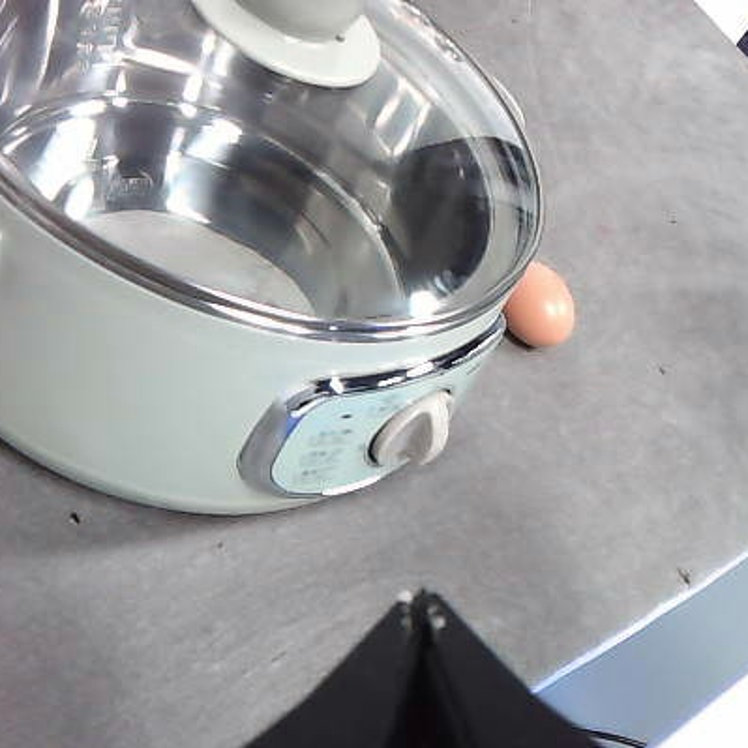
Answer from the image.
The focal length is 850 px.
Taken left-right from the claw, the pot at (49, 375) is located 5in left.
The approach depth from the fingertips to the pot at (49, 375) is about 6in.
